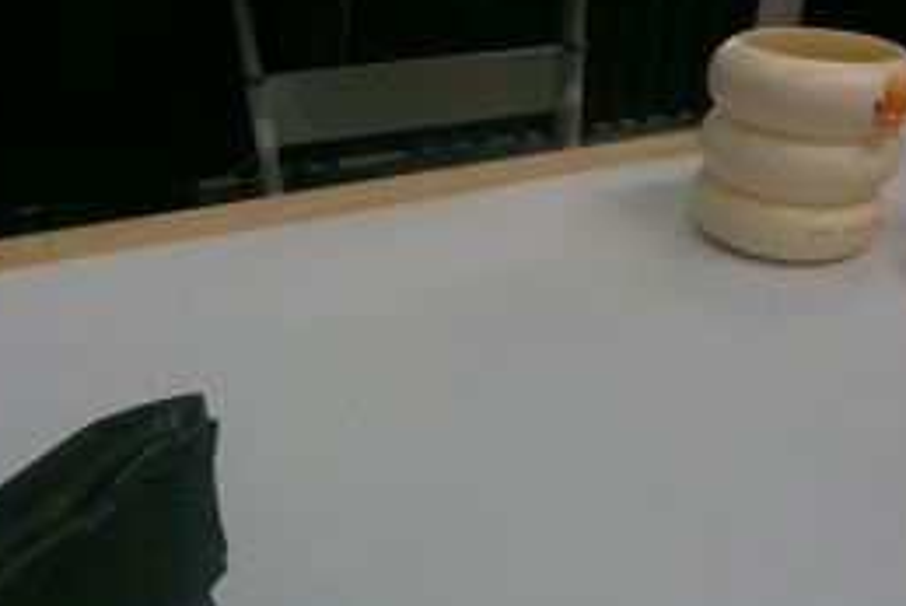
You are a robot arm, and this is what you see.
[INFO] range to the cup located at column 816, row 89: 35 centimeters
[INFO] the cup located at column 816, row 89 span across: 10 centimeters
